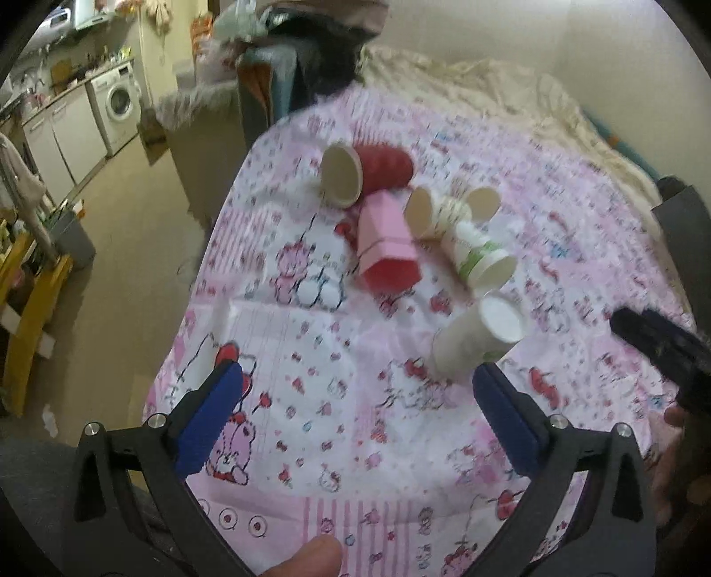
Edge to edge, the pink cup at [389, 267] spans 6 cm.
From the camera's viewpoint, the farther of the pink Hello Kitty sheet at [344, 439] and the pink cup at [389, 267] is the pink cup.
